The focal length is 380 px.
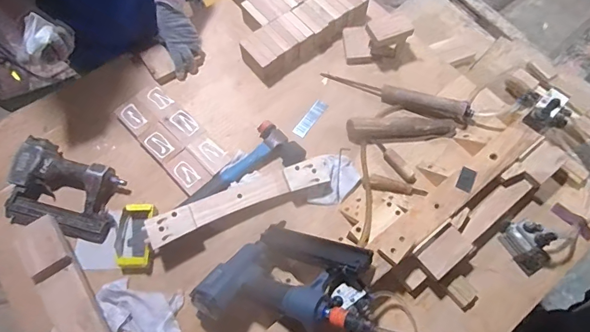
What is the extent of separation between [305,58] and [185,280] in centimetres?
58.5

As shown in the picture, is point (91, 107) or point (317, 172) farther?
point (91, 107)

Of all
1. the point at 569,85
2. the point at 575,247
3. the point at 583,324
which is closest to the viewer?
the point at 575,247

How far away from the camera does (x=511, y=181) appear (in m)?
0.769

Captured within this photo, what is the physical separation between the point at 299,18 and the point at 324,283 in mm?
651

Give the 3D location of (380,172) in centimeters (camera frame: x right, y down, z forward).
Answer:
(18.7, 1.3, 83.7)

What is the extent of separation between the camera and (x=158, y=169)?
2.765 ft

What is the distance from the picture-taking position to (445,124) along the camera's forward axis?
33.32 inches

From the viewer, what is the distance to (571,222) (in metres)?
0.784

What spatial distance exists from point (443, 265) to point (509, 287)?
0.538ft

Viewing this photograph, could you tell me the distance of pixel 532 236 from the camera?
711mm

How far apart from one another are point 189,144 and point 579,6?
7.571ft

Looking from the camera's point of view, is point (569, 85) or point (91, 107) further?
point (569, 85)

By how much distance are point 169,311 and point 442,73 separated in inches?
32.26

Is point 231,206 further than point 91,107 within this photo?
No

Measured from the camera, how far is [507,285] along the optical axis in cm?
73.9

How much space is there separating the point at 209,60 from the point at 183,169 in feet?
0.986

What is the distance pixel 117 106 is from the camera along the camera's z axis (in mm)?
897

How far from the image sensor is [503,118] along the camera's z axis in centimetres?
85.4

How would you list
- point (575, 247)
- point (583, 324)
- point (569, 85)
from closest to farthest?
point (575, 247)
point (583, 324)
point (569, 85)

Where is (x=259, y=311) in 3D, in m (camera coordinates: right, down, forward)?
(-0.065, 0.267, 0.703)

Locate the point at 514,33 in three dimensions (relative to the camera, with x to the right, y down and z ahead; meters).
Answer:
(1.064, -0.641, 1.845)

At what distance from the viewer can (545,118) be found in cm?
76.9
